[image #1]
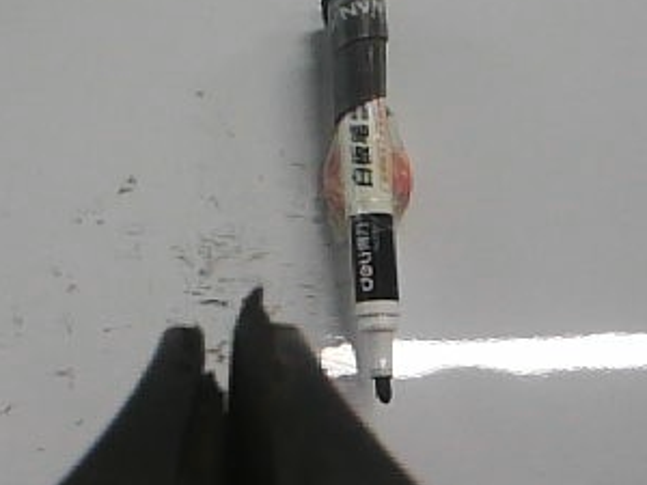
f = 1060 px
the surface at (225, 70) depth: 36.9 centimetres
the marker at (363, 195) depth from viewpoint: 33.9 centimetres
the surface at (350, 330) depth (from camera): 35.7 centimetres
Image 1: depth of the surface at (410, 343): 35.8 centimetres
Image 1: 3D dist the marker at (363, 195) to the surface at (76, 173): 10.0 centimetres
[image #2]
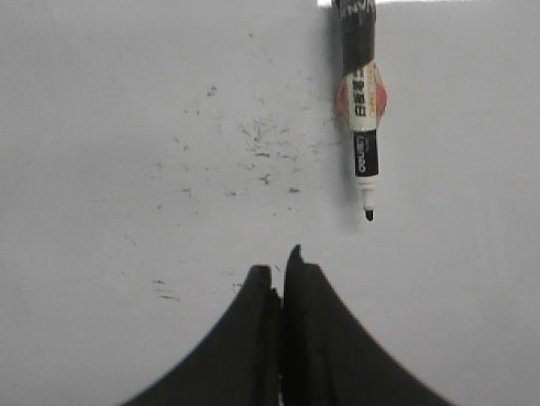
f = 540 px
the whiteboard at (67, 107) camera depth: 32.8 centimetres
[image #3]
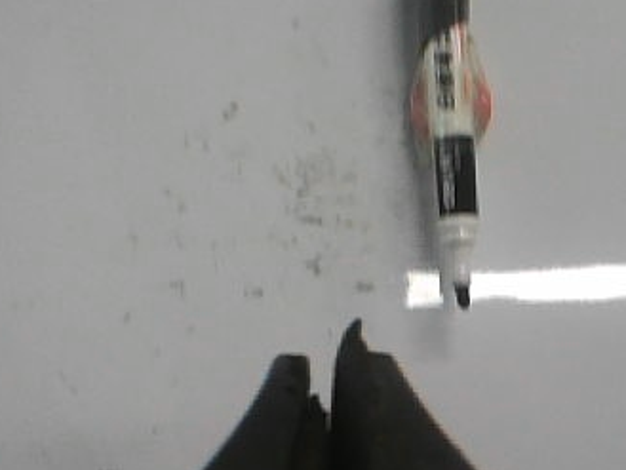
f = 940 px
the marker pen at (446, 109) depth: 32.2 centimetres
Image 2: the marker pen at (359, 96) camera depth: 29.7 centimetres
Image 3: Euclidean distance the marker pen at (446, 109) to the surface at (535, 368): 9.8 centimetres
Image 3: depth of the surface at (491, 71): 35.0 centimetres
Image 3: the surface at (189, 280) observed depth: 34.5 centimetres
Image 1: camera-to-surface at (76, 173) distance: 36.0 centimetres
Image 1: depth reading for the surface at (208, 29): 37.1 centimetres
